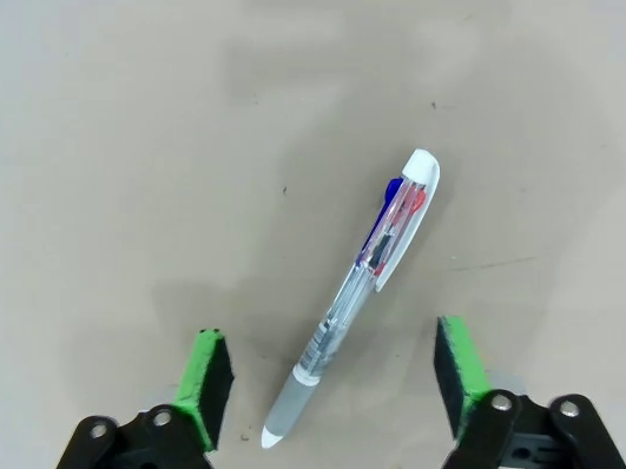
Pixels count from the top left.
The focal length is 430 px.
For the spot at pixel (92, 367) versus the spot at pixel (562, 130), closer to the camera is the spot at pixel (562, 130).
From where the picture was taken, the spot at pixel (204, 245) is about 140 mm away.
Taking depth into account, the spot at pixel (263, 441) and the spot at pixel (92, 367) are 85 mm apart.
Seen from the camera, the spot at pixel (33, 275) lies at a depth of 150 mm.
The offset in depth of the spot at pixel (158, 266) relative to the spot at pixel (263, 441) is -32 mm.
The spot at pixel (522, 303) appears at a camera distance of 144 mm.
